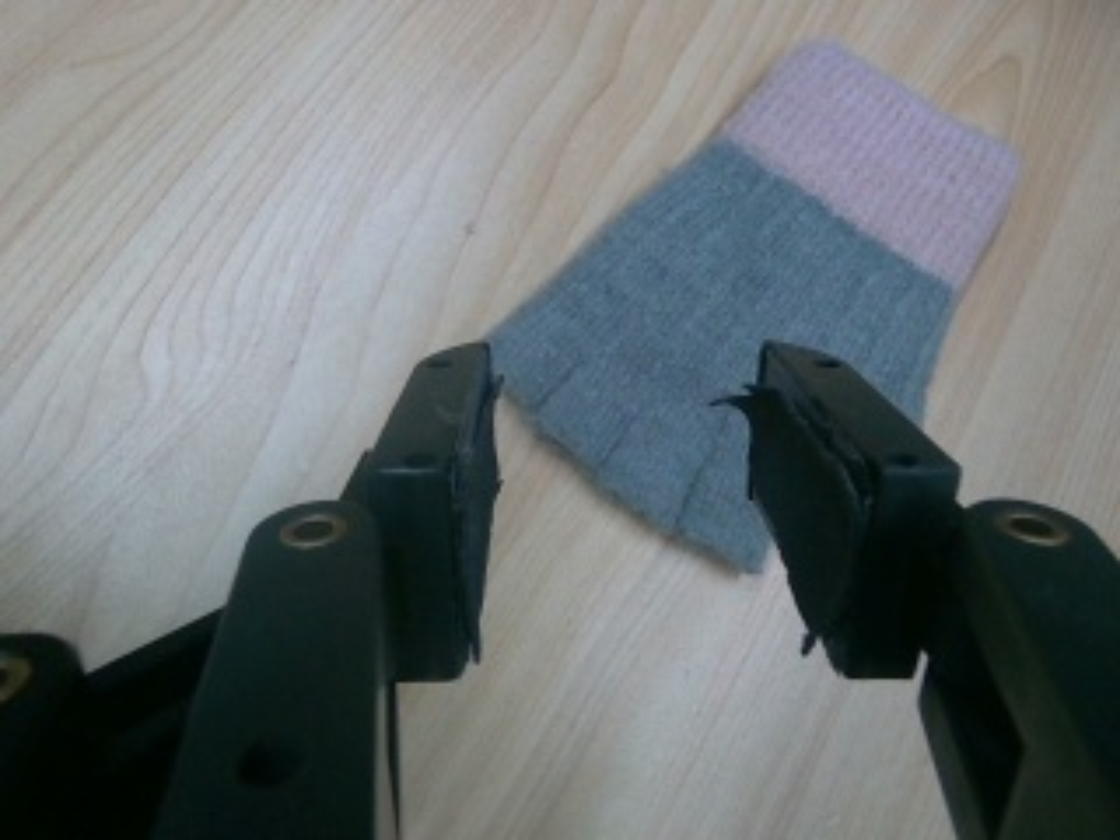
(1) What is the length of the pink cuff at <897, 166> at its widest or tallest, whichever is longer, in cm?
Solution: 8.4 centimetres
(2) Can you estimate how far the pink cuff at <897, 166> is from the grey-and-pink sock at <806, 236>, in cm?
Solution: 3.9 centimetres
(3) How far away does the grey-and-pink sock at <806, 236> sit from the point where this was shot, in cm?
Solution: 22.7 centimetres
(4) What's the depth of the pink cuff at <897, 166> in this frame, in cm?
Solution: 23.4 centimetres
